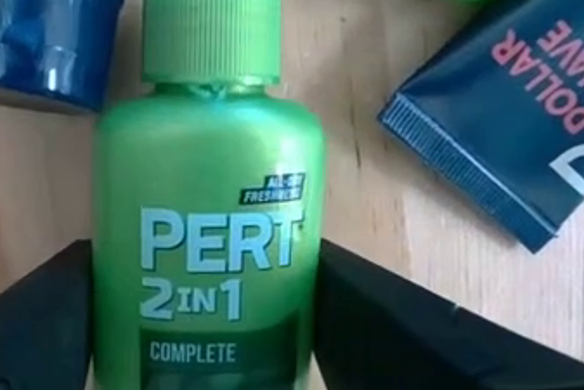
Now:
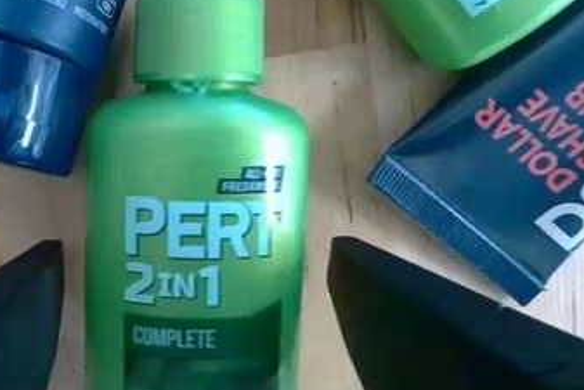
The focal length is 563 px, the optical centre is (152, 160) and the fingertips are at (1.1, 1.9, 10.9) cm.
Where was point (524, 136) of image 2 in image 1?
[543, 72]
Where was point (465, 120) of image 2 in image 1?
[481, 55]
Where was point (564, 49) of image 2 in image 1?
out of view
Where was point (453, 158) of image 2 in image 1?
[467, 97]
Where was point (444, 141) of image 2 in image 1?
[459, 78]
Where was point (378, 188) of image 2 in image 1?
[388, 127]
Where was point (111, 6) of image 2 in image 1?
out of view
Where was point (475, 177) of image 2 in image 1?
[490, 117]
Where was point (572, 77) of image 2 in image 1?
out of view
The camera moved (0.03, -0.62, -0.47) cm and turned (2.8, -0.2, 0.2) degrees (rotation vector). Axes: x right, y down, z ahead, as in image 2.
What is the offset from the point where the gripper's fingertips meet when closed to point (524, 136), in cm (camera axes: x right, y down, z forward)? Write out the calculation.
Match in image 1: (543, 72)
Lens distortion: small
Without the rotation = (543, 72) rotated by (-2.8, 0.2, -0.2) degrees = (543, 98)
Disparity in y = 98 - 136 = -38 px
Pixels from centre = 98 - 160 = -62 px
Depth = (focal length * move down - pixels from centre * move ahead) / disparity = (563 * (-0.62) - (-62) * (-0.47)) / (-38) = (-349.06 - 29.14) / (-38) = -378.2 / (-38) = 10.0 cm
Right of the camera = (x - centre x) * depth / focal length = (524 - 152) * 10.0 / 563 = 6.6 cm
Down from the camera = (y - centre y) * depth / focal length = (136 - 160) * 10.0 / 563 = -0.4 cm
Offset = (right, down, depth) - fingertips = (6.6, -0.4, 10.0) - (1.1, 1.9, 10.9) = (5.5, -2.3, -0.9) cm
Would the fingertips close on that exact spot? no
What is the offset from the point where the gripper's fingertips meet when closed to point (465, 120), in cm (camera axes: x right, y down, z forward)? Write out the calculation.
Match in image 1: (481, 55)
Lens distortion: small
Without the rotation = (481, 55) rotated by (-2.8, 0.2, -0.2) degrees = (481, 82)
Disparity in y = 82 - 120 = -38 px
Pixels from centre = 82 - 160 = -78 px
Depth = (focal length * move down - pixels from centre * move ahead) / disparity = (563 * (-0.62) - (-78) * (-0.47)) / (-38) = (-349.06 - 36.66) / (-38) = -385.72 / (-38) = 10.2 cm
Right of the camera = (x - centre x) * depth / focal length = (465 - 152) * 10.2 / 563 = 5.7 cm
Down from the camera = (y - centre y) * depth / focal length = (120 - 160) * 10.2 / 563 = -0.7 cm
Offset = (right, down, depth) - fingertips = (5.7, -0.7, 10.2) - (1.1, 1.9, 10.9) = (4.6, -2.6, -0.7) cm
Would the fingertips close on that exact spot? no
